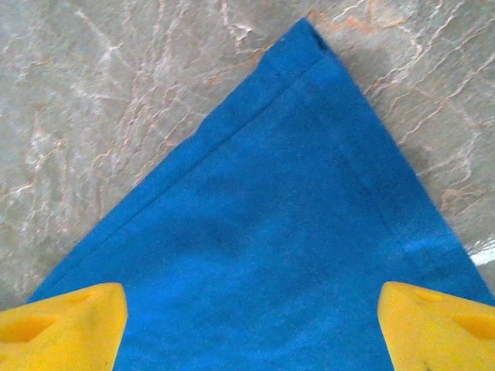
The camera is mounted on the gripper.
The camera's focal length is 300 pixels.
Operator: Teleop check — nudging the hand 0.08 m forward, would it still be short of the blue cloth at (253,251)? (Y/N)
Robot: N
